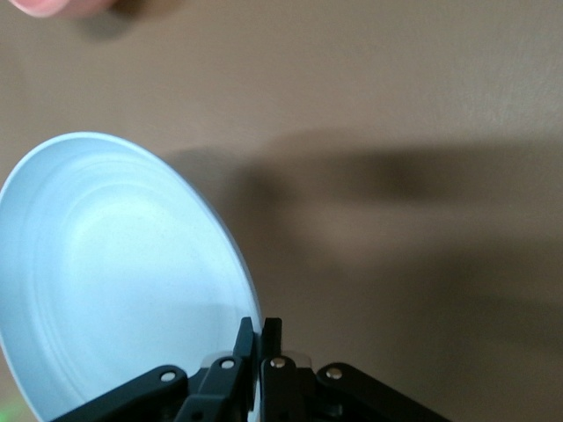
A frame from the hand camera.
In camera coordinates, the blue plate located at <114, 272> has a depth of 21 cm.
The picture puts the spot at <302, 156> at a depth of 22 cm.
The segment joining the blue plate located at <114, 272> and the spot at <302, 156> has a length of 14 cm.
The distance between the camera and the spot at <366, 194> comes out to 20 cm.
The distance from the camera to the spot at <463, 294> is 18 cm.
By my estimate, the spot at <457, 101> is 17 cm from the camera.
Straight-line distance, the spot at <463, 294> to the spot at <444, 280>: 1 cm.
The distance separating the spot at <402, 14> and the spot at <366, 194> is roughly 10 cm.
